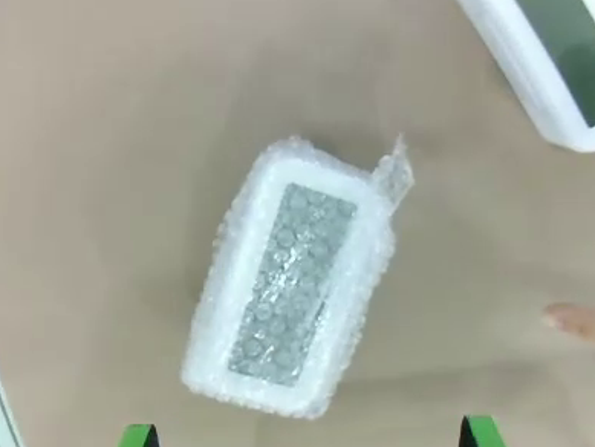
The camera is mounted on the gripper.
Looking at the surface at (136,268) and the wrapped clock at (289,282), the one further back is the surface at (136,268).
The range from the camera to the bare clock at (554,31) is 28.0cm.
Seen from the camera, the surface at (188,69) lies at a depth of 33.4cm.
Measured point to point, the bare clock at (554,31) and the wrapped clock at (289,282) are 20.5cm apart.
